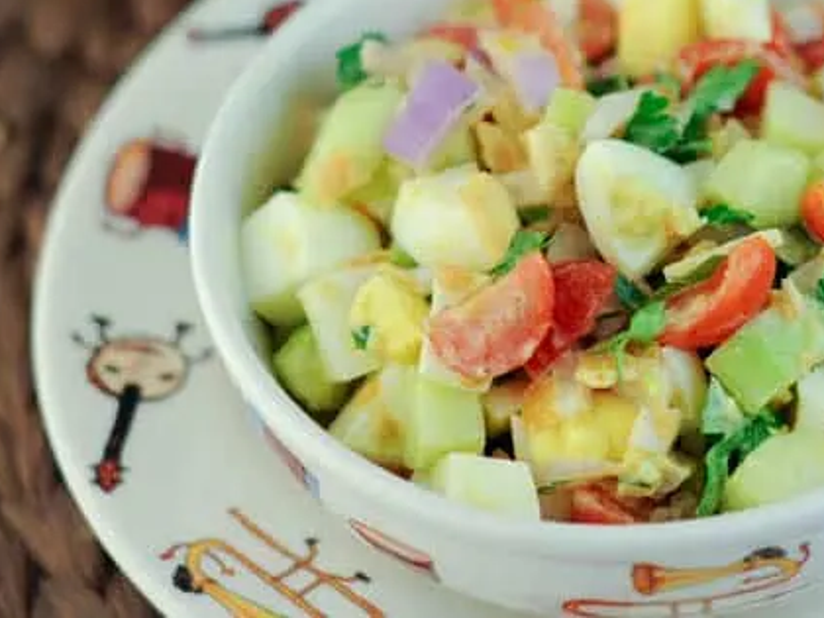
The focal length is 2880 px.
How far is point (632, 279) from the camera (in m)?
0.472
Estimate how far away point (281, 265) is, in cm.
47.8
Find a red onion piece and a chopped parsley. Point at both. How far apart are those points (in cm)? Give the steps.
Red onion piece: at (430, 112), depth ≈ 49.4 cm
Chopped parsley: at (697, 114), depth ≈ 49.7 cm
Difference in the image plane ≈ 4.6 cm
Depth difference = 49.7 - 49.4 = 0.3 cm
Straight-line distance = √(difference in the image plane² + depth difference²) = √(4.6² + 0.3²) = 4.6 cm
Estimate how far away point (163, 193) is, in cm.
51.3
